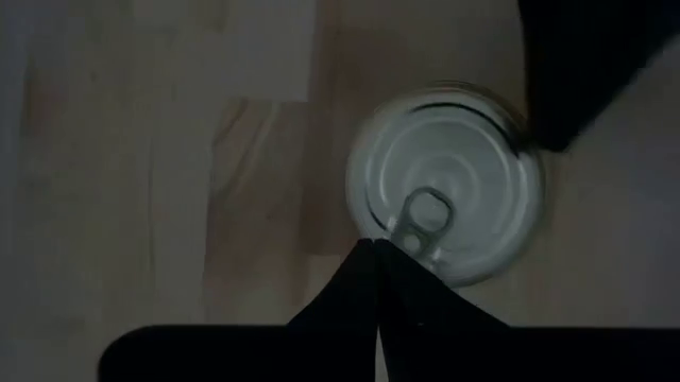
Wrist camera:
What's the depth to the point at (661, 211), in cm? 19.8 cm
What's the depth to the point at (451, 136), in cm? 17.9 cm
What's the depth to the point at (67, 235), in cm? 16.7 cm
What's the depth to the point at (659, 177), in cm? 19.9 cm
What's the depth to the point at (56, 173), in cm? 16.8 cm
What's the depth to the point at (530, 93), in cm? 13.4 cm
